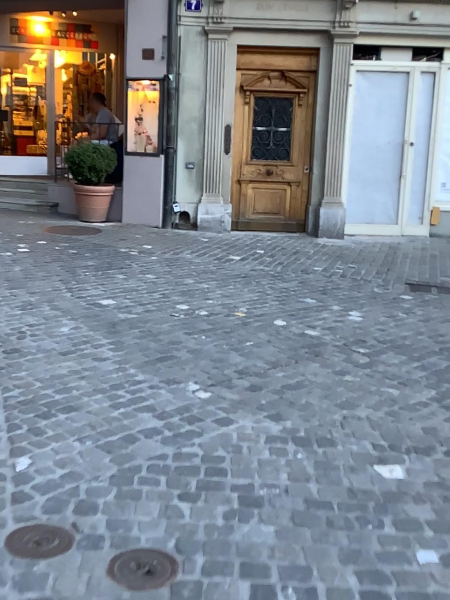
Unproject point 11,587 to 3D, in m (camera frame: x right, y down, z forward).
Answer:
(-0.57, 0.76, 2.03)

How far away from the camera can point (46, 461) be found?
2.76 m

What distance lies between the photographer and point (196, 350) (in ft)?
14.0

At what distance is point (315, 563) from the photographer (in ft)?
7.30

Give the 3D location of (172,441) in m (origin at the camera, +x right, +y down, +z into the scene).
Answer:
(-0.21, 0.56, 3.00)

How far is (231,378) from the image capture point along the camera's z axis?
12.5ft

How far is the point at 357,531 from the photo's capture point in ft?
7.91

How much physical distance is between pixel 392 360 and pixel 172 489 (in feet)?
6.65

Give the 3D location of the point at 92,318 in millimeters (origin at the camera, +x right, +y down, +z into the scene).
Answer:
(-870, 125, 4833)

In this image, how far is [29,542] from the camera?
2.23 metres

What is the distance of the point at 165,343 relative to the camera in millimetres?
4386

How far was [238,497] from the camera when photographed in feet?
8.48

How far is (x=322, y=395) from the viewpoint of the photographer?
143 inches
